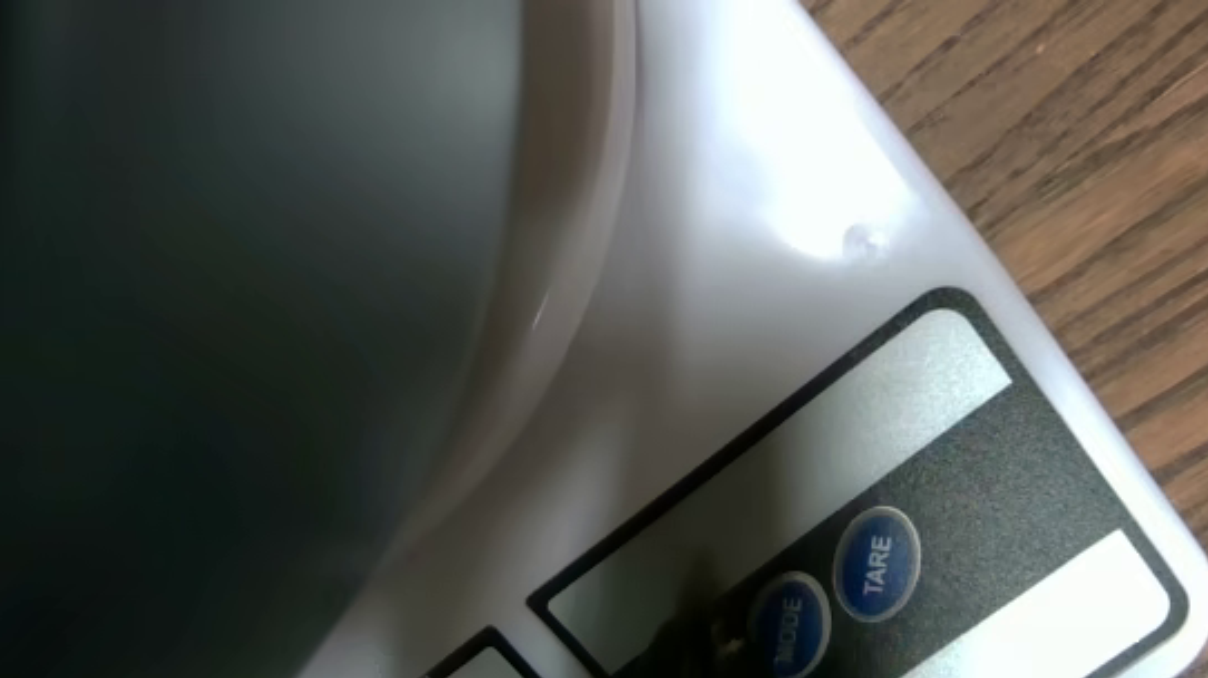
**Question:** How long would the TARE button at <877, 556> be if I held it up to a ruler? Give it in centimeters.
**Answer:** 1.5

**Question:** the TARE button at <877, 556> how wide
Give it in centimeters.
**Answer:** 1.1

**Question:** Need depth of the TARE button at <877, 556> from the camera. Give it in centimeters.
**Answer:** 9.2

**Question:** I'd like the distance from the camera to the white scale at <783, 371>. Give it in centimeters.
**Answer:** 8.9

